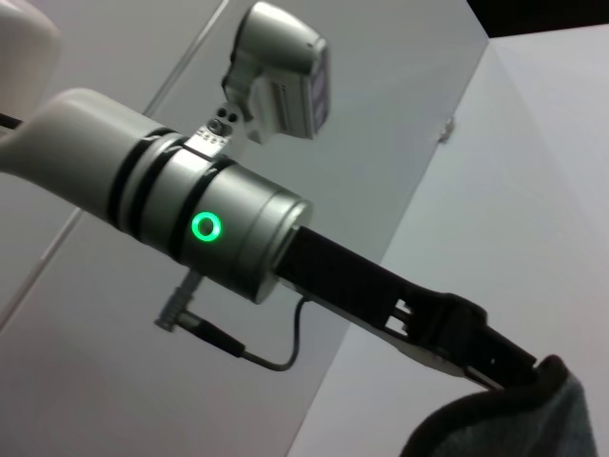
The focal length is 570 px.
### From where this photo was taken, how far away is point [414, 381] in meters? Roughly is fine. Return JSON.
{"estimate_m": 0.72}

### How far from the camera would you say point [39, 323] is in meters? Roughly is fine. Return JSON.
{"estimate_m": 0.56}

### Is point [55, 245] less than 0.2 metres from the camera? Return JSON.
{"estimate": false}

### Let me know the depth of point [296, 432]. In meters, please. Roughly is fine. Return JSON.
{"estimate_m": 0.77}

